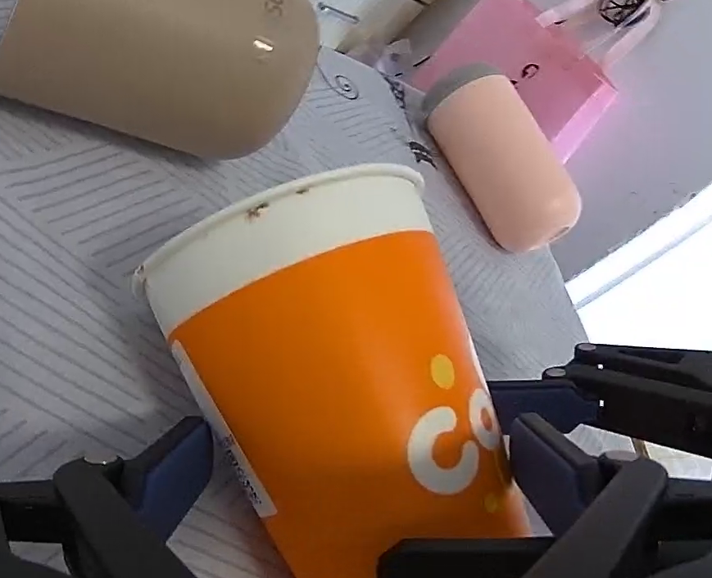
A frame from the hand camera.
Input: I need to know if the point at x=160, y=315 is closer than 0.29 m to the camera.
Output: yes
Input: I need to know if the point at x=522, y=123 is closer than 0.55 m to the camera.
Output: yes
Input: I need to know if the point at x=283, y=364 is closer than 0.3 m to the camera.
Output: yes
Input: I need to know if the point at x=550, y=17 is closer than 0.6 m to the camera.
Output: no
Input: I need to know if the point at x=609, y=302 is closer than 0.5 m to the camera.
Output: no
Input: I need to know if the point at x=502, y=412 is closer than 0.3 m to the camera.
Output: yes
